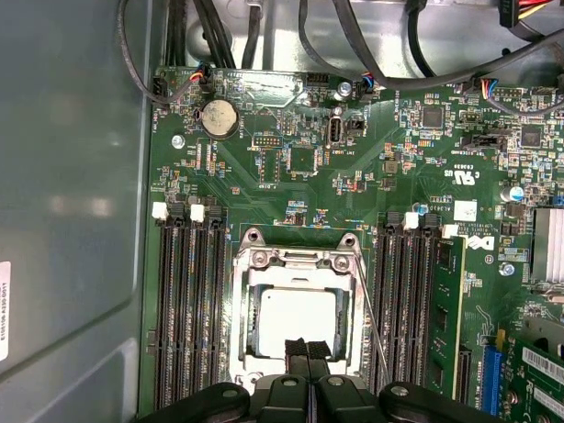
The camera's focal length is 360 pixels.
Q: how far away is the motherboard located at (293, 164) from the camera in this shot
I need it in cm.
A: 21.0cm
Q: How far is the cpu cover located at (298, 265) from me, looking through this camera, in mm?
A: 204mm
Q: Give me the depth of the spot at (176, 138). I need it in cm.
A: 20.9cm
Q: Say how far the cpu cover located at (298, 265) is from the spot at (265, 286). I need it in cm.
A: 2.2cm
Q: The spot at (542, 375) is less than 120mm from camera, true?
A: no
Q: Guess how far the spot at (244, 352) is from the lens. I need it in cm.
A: 20.6cm
